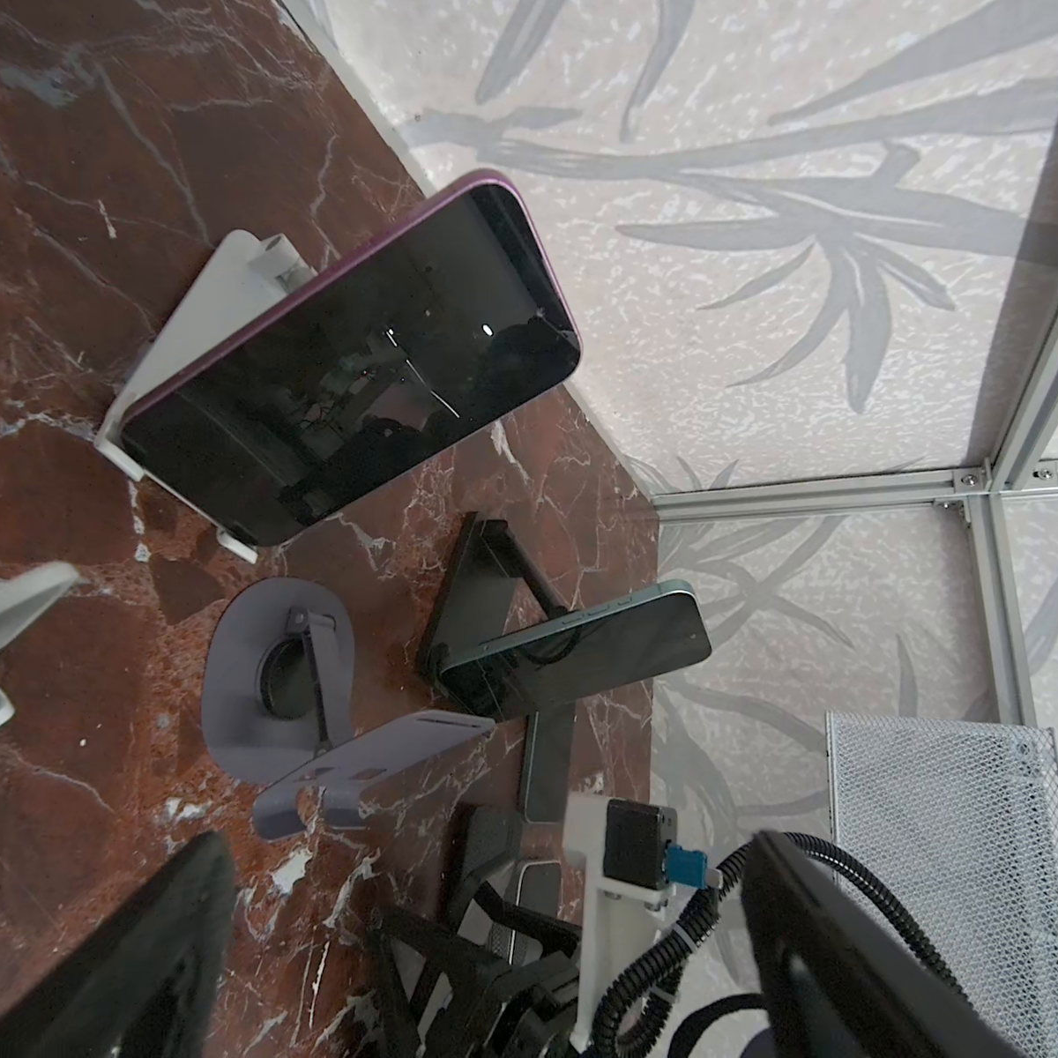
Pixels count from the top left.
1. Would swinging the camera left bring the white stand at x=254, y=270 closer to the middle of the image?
yes
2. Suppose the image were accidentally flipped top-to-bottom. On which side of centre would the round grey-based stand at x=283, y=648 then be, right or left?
left
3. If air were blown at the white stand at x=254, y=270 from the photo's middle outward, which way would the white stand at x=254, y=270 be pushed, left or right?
left
